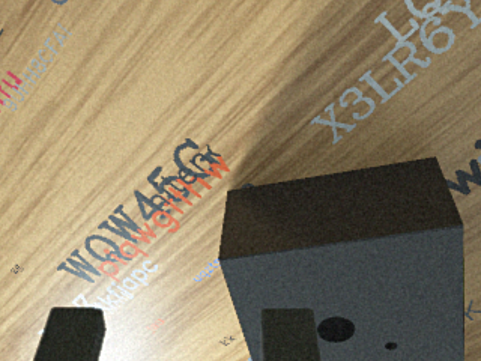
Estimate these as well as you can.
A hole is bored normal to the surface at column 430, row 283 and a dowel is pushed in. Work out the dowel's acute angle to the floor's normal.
0 deg
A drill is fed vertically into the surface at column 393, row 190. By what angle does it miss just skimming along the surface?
0 deg
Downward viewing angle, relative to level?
57 deg
